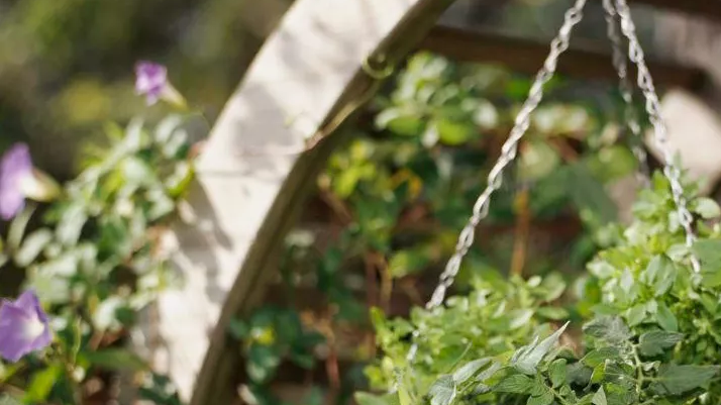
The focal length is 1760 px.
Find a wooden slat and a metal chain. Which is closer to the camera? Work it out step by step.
Wooden slat: pixel (536, 55), depth: about 154.1 cm
Metal chain: pixel (666, 157), depth: about 123.9 cm
Comparison: 123.9 < 154.1
Closer to the camera: metal chain
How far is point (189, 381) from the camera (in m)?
1.46
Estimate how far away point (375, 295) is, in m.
1.67
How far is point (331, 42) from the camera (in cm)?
137.3
